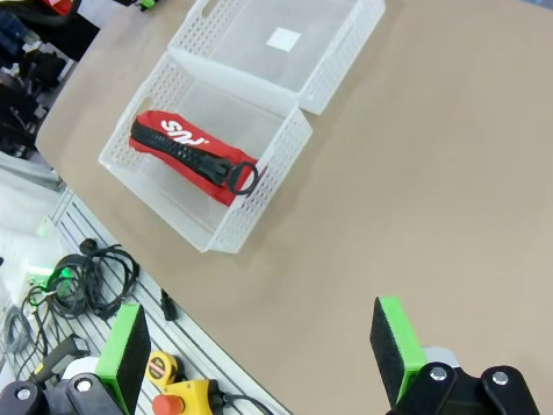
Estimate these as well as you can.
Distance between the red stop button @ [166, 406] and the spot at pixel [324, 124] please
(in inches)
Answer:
18.4 inches
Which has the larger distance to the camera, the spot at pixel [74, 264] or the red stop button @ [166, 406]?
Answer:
the spot at pixel [74, 264]
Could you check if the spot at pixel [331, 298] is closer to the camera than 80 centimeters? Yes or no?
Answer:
yes
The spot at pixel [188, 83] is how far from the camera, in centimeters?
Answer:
68.1 centimeters
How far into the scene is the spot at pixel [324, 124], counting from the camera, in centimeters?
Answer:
54.2 centimeters
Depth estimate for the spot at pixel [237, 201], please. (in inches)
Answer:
19.0 inches
